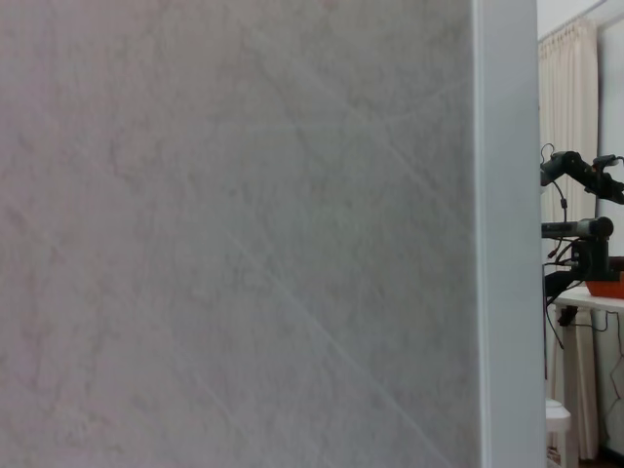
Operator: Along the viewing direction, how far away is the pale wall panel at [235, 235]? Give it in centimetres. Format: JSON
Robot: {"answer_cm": 49.6}
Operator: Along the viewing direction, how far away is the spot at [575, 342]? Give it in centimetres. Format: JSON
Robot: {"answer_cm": 275.5}
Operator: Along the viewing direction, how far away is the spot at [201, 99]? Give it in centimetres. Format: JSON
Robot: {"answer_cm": 49.3}
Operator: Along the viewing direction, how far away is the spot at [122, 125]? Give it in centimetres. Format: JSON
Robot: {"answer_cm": 48.2}
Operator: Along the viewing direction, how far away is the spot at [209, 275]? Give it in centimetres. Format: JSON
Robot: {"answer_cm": 49.2}
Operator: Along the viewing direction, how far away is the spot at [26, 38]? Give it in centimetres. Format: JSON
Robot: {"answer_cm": 47.4}
